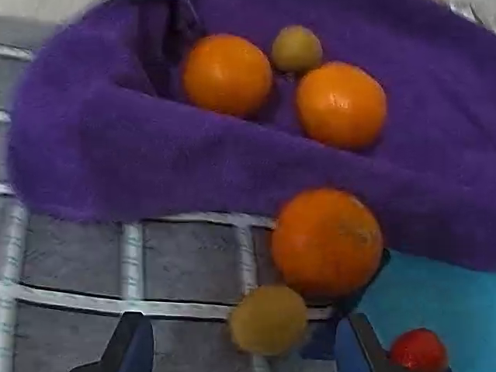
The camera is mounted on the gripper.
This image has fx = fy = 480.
(1) Is the part of the blue cloth located at (470, 325) lost if only the left half of the frame is kept?
Solution: Yes
(2) Poking the yellow-green fruit located at (268, 321) so it drifts away from the small red fruit located at (417, 352): right or left side, as the camera sees it?
Solution: Right
(3) Camera's view: is leftward or rightward the way to push the yellow-green fruit located at (268, 321) so it ends up touching the small red fruit located at (417, 352)?
Solution: Rightward
